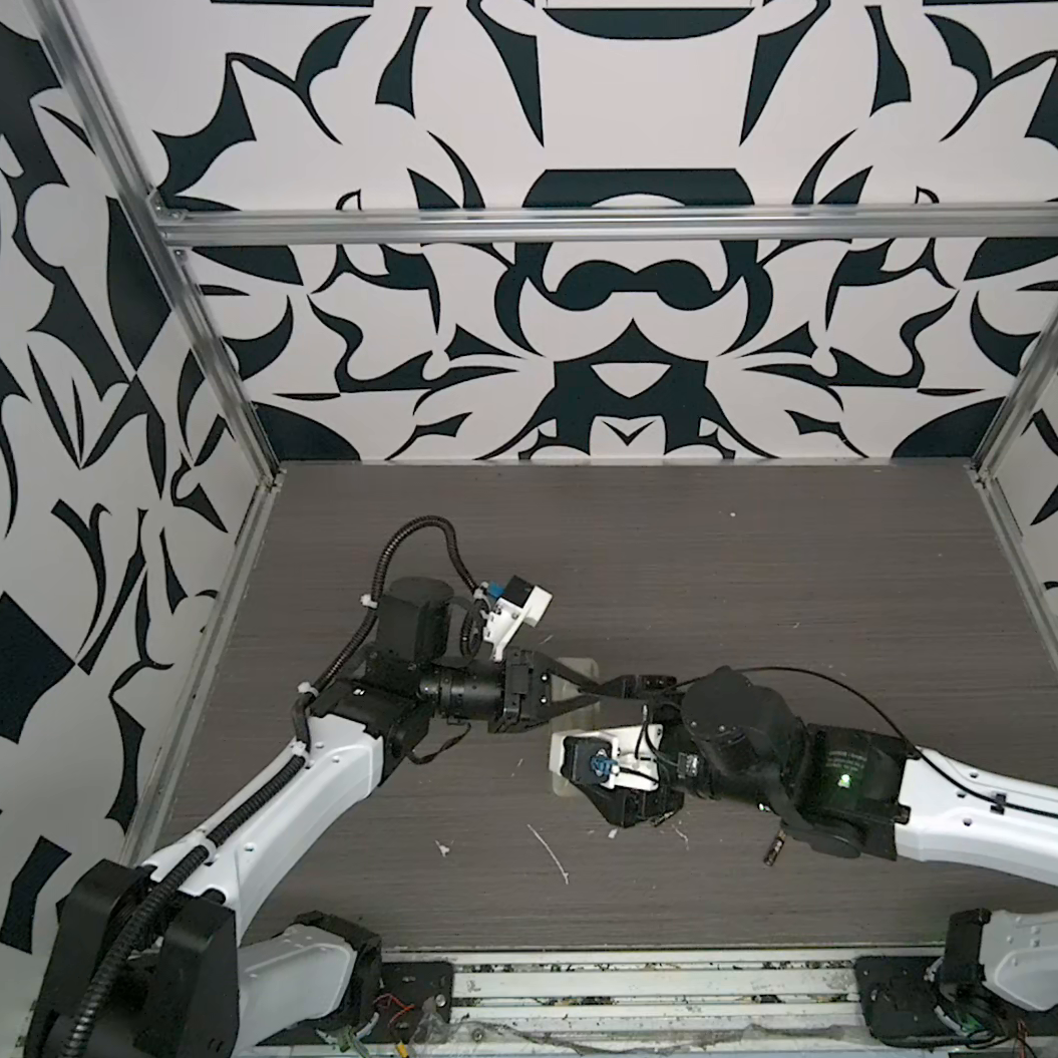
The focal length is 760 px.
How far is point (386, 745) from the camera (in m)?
0.60
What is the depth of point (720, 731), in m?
0.52
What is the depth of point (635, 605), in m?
1.07
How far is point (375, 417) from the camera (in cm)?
120.1
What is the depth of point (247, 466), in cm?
123.8
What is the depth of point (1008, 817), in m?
0.48
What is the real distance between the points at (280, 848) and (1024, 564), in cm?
111.1
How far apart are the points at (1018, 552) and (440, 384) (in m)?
0.93
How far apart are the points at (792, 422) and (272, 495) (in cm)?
84.7
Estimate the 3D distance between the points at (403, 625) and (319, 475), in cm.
67.4
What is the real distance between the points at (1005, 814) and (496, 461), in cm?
94.5
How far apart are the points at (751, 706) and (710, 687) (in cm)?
3.6
